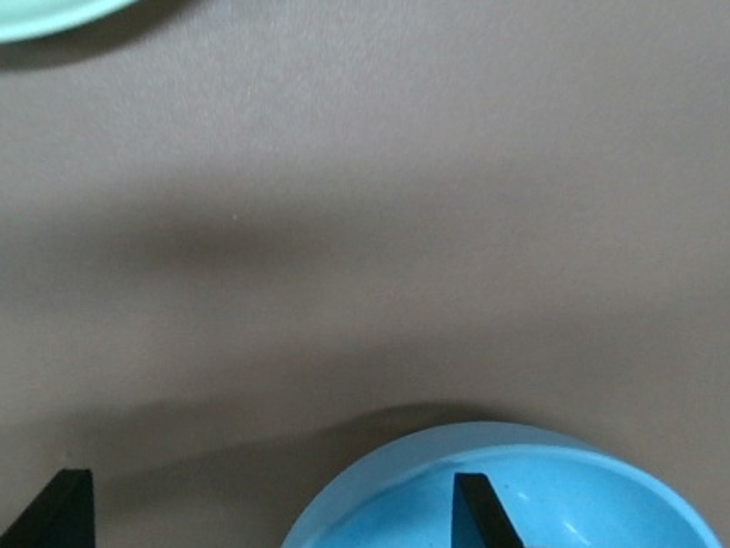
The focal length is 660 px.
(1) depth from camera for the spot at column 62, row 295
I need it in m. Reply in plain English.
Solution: The spot at column 62, row 295 sits 0.187 meters from the camera.
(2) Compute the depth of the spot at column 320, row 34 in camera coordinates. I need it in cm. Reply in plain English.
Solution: From where the picture was taken, the spot at column 320, row 34 is about 18.4 centimeters away.
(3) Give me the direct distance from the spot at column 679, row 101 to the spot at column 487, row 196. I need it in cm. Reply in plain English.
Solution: The distance separating the spot at column 679, row 101 and the spot at column 487, row 196 is roughly 6.7 centimeters.
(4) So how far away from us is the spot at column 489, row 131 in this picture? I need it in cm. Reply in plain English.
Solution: The estimated depth of the spot at column 489, row 131 from the camera is 19.9 centimeters.
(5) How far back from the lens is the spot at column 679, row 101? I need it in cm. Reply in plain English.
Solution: The camera sees the spot at column 679, row 101 at a depth of 20.7 centimeters.
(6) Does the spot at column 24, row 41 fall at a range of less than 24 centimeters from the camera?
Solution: Yes.
